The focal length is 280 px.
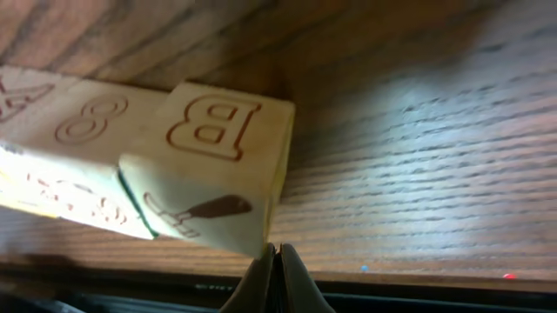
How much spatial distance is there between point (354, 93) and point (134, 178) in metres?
0.052

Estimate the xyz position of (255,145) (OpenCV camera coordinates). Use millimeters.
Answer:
(-4, -2, 61)

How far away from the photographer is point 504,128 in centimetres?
6.2

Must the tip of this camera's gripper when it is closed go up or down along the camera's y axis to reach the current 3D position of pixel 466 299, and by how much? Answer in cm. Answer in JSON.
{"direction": "down", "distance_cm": 2.5}

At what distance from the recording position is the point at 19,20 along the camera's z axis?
7.3 centimetres

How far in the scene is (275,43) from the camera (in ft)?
0.200

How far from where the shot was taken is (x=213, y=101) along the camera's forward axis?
7.0cm

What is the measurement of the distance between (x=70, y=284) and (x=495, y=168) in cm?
29.9

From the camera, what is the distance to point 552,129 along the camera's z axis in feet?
0.196

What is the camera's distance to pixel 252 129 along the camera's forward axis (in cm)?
6.4

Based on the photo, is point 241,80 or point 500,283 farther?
point 500,283

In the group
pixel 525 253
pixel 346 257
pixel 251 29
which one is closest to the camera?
pixel 251 29

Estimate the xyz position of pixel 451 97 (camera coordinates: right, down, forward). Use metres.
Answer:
(0.038, -0.012, 0.060)

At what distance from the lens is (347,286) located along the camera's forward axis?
0.140 metres

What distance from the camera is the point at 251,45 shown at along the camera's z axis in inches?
2.46

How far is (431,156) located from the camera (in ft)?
0.236

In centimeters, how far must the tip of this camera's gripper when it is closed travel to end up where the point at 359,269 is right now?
5.2

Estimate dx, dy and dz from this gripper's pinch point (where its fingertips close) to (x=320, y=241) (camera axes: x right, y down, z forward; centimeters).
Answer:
(1.9, 0.1, 2.1)

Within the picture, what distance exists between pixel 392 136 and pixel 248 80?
1.51 inches

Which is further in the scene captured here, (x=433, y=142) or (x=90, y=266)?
(x=90, y=266)

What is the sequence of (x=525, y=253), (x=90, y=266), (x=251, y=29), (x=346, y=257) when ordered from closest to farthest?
(x=251, y=29) → (x=525, y=253) → (x=346, y=257) → (x=90, y=266)

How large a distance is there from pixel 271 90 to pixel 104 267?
23.1cm

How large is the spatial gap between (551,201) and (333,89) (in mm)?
65

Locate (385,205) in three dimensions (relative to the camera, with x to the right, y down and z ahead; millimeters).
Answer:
(35, 16, 91)

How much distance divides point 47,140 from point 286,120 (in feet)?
0.184

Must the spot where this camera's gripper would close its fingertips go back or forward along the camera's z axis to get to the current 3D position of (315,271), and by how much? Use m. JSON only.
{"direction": "forward", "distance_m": 0.043}
